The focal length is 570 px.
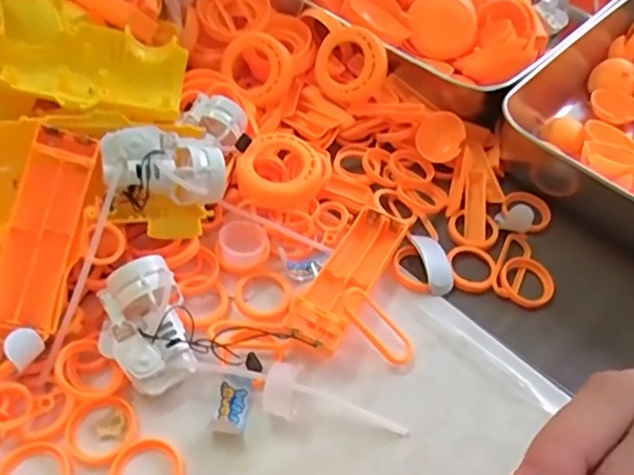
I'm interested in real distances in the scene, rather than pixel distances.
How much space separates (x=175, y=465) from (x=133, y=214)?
0.140 meters

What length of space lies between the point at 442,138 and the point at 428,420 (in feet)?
0.702

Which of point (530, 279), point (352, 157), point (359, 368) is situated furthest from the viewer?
point (352, 157)

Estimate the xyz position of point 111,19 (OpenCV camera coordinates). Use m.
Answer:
(-0.138, -0.146, 0.382)

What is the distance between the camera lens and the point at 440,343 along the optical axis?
1.118ft

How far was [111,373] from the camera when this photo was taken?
12.28 inches

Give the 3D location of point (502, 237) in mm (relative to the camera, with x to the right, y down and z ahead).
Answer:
(129, 0, 394)

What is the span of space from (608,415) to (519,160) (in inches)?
11.71

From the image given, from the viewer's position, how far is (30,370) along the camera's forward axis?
0.305 m

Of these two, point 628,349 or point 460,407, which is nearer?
point 460,407

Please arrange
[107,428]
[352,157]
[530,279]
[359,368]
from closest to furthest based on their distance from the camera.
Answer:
[107,428] → [359,368] → [530,279] → [352,157]

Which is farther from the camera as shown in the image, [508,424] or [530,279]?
[530,279]

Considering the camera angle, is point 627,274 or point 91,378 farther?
point 627,274

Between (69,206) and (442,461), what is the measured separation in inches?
9.58

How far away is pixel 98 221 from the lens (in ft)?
1.027

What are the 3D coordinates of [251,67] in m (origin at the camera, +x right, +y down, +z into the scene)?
(-0.054, -0.140, 0.466)

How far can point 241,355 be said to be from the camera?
0.322 meters

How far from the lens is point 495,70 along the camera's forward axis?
465 mm

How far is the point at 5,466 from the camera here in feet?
0.917

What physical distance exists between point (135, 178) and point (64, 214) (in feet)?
0.139

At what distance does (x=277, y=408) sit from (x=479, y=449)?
0.109 m

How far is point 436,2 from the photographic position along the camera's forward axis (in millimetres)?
474

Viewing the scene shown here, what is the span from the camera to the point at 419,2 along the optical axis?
48.6cm
